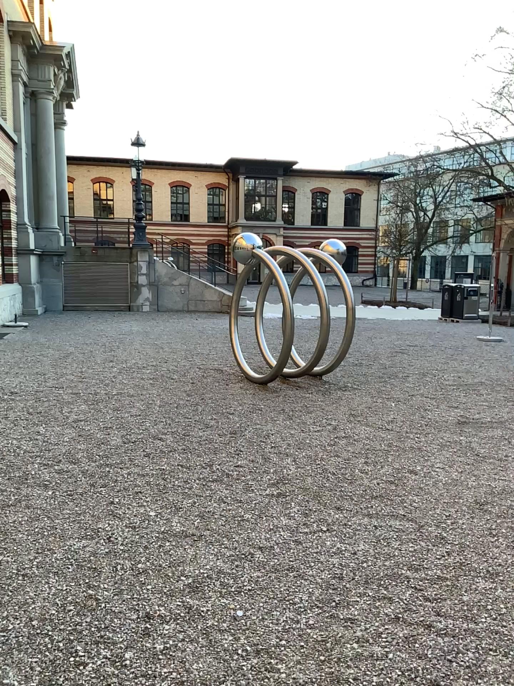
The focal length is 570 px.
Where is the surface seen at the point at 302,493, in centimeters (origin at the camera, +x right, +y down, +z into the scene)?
(34, 116, 417)

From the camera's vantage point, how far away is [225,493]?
4121 mm

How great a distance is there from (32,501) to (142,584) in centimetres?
136

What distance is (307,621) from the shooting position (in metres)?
2.66

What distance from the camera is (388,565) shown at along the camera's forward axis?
318 cm

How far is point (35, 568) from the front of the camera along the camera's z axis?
306 cm

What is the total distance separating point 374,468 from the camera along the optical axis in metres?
4.64

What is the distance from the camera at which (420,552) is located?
11.0ft

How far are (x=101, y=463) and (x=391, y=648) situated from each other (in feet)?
9.20

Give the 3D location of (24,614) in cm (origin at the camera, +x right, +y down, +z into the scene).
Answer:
(-109, 130, 266)

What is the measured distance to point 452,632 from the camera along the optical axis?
2.59m

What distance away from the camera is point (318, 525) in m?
3.66

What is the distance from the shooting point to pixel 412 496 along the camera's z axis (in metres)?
4.16

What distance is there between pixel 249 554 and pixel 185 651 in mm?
872

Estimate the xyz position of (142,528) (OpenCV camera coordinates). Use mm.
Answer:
(-709, 1196, 3527)
